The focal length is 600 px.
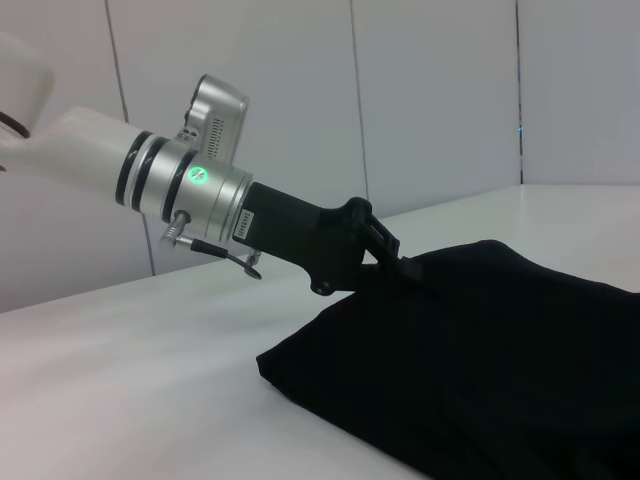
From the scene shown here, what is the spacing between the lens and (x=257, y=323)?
0.577 meters

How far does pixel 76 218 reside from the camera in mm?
821

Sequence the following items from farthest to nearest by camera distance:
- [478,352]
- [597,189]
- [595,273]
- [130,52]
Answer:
[597,189], [130,52], [595,273], [478,352]

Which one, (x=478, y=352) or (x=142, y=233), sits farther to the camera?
(x=142, y=233)

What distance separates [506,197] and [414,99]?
25.5 centimetres

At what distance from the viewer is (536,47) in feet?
3.856

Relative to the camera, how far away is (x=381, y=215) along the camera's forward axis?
111.2cm

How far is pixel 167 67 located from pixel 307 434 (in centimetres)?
64.9

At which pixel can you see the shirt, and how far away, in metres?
[490, 339], 0.456 metres

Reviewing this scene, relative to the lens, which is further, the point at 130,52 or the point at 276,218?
the point at 130,52

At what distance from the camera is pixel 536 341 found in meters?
0.448

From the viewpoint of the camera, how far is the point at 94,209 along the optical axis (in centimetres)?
83.2

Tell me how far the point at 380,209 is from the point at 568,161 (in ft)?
1.267

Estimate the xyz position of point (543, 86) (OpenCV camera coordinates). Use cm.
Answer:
(42.0, -30.0, 118.3)

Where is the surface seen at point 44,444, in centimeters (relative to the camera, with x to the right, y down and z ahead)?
(-17.3, 12.5, 37.5)

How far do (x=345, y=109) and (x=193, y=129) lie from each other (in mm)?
580

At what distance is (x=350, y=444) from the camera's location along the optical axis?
1.147ft

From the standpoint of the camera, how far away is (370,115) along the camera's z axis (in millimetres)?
1070
